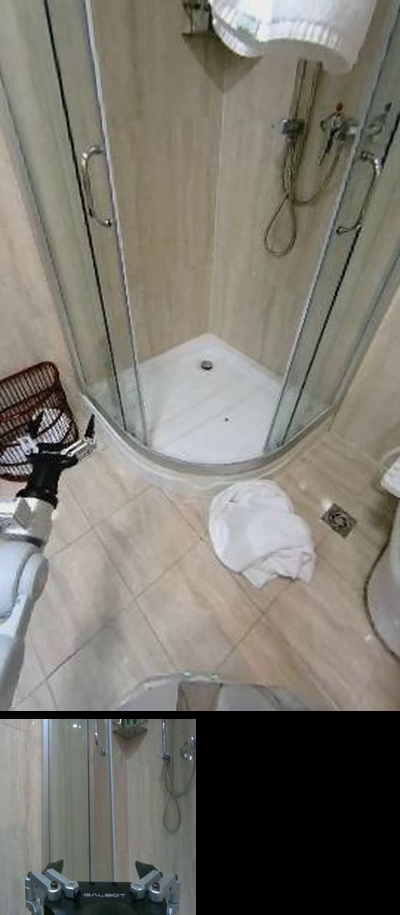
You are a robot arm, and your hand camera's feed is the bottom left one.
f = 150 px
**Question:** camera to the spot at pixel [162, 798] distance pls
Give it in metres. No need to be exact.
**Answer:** 1.25 metres

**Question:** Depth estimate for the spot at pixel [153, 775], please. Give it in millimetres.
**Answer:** 1299 millimetres

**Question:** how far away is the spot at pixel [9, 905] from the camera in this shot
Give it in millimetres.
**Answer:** 759 millimetres

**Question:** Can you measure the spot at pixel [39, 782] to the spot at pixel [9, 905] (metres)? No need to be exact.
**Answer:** 0.52 metres

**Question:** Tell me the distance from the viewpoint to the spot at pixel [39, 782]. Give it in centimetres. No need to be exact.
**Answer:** 88 centimetres

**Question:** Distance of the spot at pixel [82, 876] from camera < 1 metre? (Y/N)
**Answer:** Y

